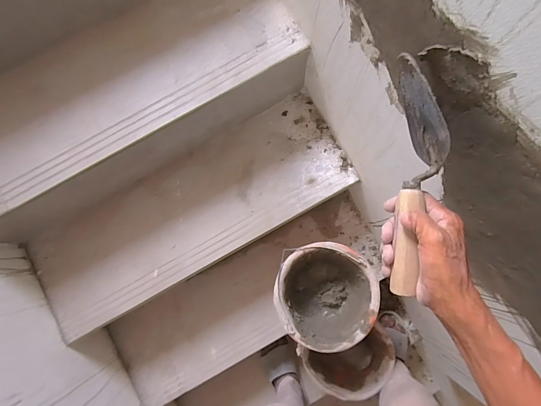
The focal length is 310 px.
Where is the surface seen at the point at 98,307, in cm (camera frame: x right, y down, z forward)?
(-41.8, 25.5, 76.3)

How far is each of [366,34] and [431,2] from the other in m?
0.148

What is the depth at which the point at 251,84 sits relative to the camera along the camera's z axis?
30.44 inches

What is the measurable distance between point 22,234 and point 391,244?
80.6 cm

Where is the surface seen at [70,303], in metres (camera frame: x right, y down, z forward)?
(-0.496, 0.249, 0.776)

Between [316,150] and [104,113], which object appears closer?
[104,113]

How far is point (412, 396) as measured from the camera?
0.629 metres

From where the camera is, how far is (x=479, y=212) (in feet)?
1.407

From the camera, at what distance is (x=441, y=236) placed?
0.319 m

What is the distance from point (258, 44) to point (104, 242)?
59.1 centimetres

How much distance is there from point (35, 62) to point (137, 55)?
0.200 m

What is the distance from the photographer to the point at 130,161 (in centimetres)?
71.9

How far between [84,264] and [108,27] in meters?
0.547

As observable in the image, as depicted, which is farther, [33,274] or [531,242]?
[33,274]

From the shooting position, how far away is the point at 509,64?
10.94 inches

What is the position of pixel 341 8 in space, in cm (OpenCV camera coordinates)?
(10.9, -30.0, 48.3)

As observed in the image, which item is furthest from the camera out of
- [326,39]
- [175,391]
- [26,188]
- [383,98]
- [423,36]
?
[175,391]

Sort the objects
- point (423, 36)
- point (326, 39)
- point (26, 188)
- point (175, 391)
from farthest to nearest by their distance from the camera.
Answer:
1. point (175, 391)
2. point (26, 188)
3. point (326, 39)
4. point (423, 36)

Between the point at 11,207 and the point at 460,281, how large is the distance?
80.1cm

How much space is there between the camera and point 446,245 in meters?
0.318

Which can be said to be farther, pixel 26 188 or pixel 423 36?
pixel 26 188

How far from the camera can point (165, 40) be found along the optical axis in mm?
674

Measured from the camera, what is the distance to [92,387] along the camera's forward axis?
761 millimetres
